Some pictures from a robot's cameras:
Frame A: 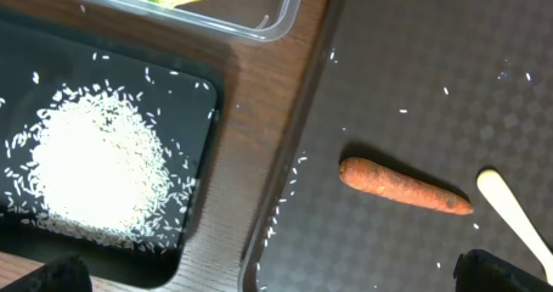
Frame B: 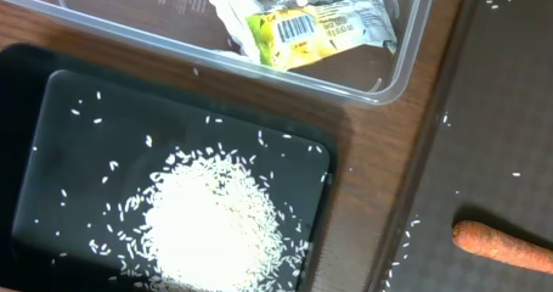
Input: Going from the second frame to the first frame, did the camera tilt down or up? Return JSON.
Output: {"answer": "down"}
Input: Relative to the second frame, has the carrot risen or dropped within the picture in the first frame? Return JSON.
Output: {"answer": "risen"}
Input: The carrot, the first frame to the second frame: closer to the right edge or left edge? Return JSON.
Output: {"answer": "right edge"}
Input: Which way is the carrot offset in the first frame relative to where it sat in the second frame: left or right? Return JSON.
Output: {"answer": "left"}
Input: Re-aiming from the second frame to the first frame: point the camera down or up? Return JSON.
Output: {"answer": "down"}
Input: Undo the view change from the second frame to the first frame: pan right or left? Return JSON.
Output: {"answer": "left"}
